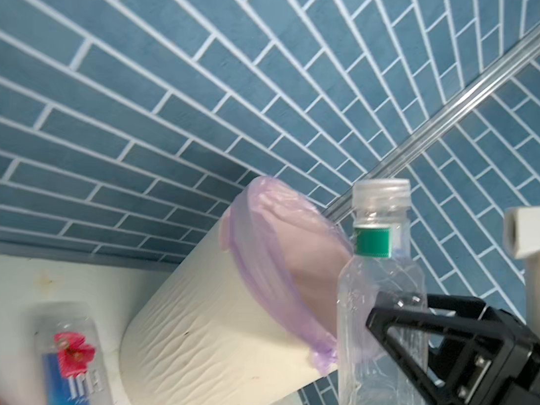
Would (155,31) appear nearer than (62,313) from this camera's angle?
Yes

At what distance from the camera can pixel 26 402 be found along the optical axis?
0.380 m

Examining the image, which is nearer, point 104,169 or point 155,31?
point 155,31

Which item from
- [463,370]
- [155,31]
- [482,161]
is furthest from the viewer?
[482,161]

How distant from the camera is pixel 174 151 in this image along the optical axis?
50.1 cm

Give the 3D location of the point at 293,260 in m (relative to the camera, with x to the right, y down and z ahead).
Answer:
(0.042, 0.097, 0.556)

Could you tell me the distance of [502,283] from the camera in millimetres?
571

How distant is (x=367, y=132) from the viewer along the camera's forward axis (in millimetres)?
654

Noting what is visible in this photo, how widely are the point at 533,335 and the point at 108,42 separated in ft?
1.398

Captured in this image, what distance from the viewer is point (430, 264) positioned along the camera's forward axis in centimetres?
65.7

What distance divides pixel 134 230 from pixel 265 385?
35.0cm

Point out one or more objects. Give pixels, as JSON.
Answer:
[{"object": "clear plastic bottle", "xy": [379, 378]}]

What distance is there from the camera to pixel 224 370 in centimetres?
37.8

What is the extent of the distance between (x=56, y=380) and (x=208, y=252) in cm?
21.0

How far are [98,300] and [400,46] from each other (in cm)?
59.0

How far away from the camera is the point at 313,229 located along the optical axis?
537 mm

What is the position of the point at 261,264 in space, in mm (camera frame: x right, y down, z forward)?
(-7, 62, 338)

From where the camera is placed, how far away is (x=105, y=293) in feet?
1.769
